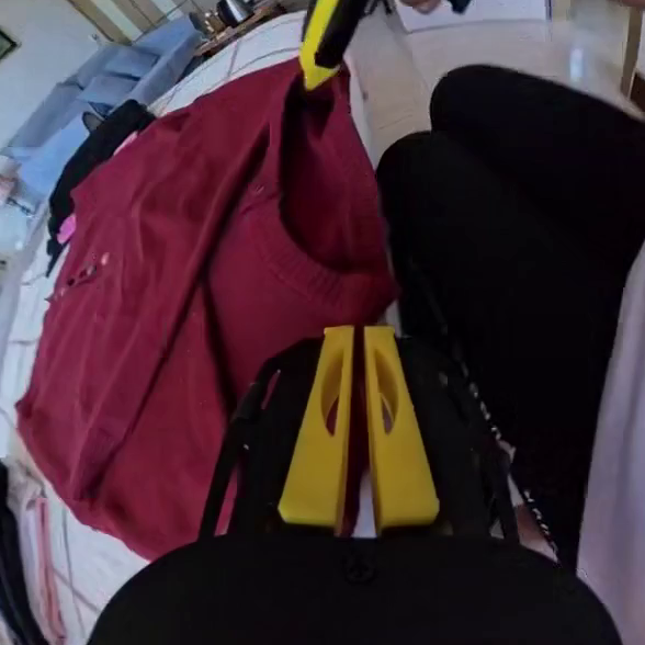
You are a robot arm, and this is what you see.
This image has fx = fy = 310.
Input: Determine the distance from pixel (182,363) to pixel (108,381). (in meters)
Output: 0.082 metres
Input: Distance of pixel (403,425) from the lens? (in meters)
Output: 0.079 metres
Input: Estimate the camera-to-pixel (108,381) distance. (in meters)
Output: 0.229 metres
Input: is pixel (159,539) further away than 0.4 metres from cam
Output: no
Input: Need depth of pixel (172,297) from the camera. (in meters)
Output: 0.244 metres
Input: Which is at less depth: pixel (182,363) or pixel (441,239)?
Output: pixel (182,363)
